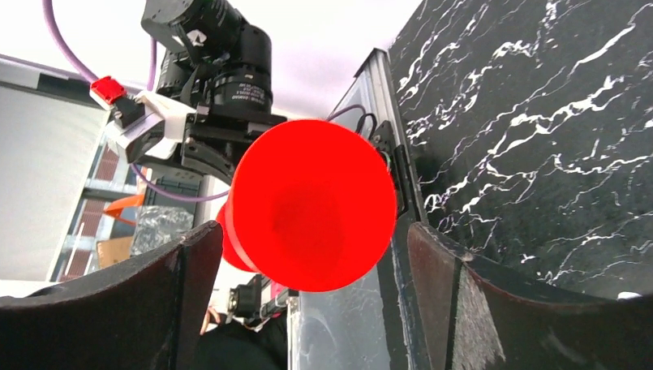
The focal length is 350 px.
(1) Could you check which is nearer to the camera, the point at (605,247) or the point at (517,82)?
Solution: the point at (605,247)
(2) Between the point at (50,281) and the point at (268,54), what's closest to the camera?
Solution: the point at (268,54)
(3) how far between the point at (50,281) and the point at (517,82)
Solution: approx. 270.5 cm
(4) Quick check: how far is the point at (249,224) from the point at (472,332)?
Solution: approx. 10.5 cm
(5) Which has the larger depth value, the point at (472,332) or the point at (504,185)?
Solution: the point at (504,185)
(6) For the log: distance between the point at (504,185) and the point at (605,247)?
Solution: approx. 12.5 cm
